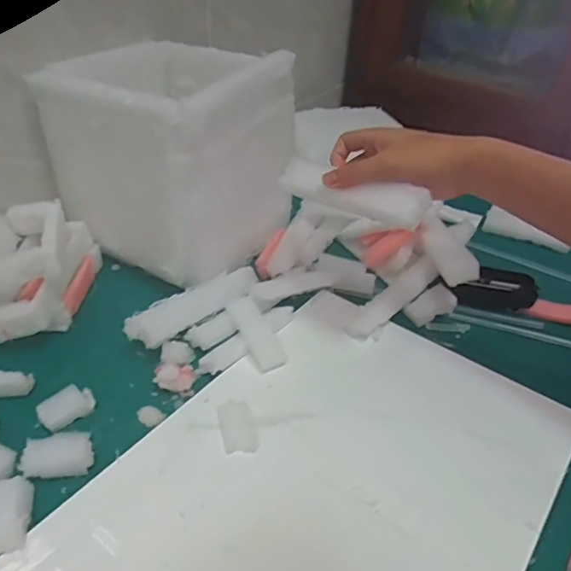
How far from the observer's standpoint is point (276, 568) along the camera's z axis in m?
0.386

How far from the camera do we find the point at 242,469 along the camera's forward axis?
0.445 meters

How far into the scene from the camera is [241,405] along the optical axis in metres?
0.496

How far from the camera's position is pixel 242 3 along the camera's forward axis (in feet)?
2.620

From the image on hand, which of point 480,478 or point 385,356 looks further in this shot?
point 385,356

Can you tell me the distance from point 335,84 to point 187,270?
0.679m

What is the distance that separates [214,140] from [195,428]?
26.9 cm

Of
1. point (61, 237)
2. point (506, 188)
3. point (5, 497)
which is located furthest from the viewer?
point (61, 237)

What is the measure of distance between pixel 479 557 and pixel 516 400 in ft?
0.558

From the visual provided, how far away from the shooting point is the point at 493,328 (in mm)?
614

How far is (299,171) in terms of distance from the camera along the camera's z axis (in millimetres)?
520

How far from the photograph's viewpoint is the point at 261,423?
1.576 ft

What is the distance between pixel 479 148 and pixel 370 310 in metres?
0.221

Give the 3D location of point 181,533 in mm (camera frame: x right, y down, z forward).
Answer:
(-78, 187, 402)

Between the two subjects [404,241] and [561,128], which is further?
[561,128]

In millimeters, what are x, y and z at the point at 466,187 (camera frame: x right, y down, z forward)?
(157, -85, 468)

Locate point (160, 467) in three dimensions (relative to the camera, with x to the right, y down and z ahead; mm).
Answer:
(-103, 150, 442)

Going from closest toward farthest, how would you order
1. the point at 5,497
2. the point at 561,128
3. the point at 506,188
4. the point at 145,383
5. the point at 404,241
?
the point at 5,497 < the point at 506,188 < the point at 145,383 < the point at 404,241 < the point at 561,128

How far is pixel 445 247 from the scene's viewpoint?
23.71 inches

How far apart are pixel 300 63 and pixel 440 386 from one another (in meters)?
0.682

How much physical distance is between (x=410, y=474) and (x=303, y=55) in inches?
30.94

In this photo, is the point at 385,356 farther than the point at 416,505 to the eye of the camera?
Yes

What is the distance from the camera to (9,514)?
39.3 centimetres
